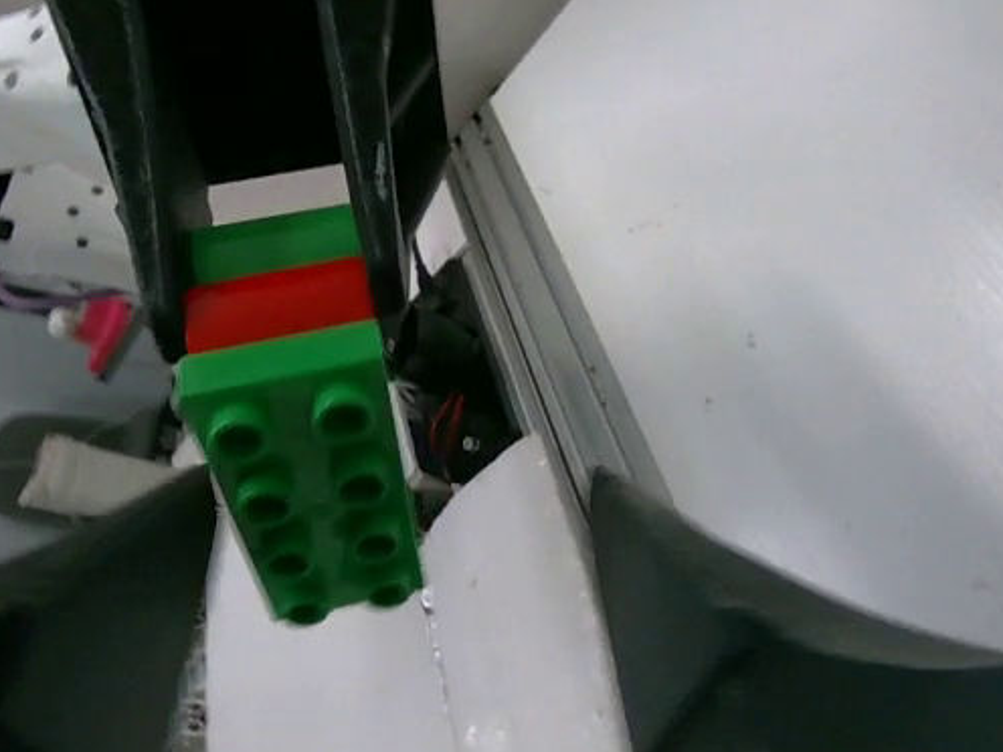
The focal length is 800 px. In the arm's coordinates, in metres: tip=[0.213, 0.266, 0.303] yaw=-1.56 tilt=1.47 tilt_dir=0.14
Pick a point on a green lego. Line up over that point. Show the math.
Green lego: pixel (290, 415)
Spot straight below the gripper: (985, 672)
Error right in the picture ~ 0.013 m, after correcting for the viewing angle (in raw pixels, the point is left of the landing spot)
Error up in the picture ~ -0.002 m
Picture right, in the arm's axes = (cos(yaw), sin(yaw)) = (cos(-1.56), sin(-1.56)) = (0.011, -1.000)
Picture up, in the arm's axes = (-sin(yaw), cos(yaw)) = (1.000, 0.011)
Move = error right * picture right + error up * picture up = 0.013 * (0.011, -1.000) + (-0.002) * (1.000, 0.011) = (-0.002, -0.013) m
Target = tip + move = (0.213, 0.266) + (-0.002, -0.013) = (0.211, 0.253) m
Distance to move = sqrt((-0.002)**2 + (-0.013)**2) = 0.013 m
Already lined up (within 0.02 m)? 0.013 < 0.02, so yes
